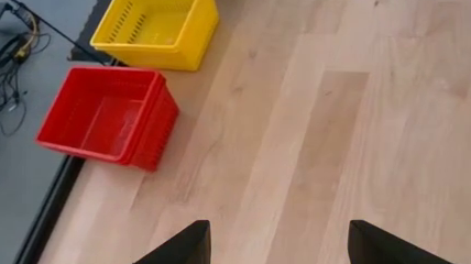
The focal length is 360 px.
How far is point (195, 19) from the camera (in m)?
0.429
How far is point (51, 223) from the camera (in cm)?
46.4
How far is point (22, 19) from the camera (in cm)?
255.1
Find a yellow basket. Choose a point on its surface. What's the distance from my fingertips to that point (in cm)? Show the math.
Where the fingertips would meet: pixel (280, 238), depth: about 11.0 cm
Yellow basket: pixel (160, 20), depth: about 52.2 cm
Forward = object depth - fingertip depth = 52.2 - 11.0 = 41.2 cm
Right of the fingertips: about -13.8 cm
Down from the fingertips: about -24.8 cm
Distance = sqrt(forward^2 + right^2 + down^2) = sqrt(41.2^2 + (-13.8)^2 + (-24.8)^2) = 50.0 cm
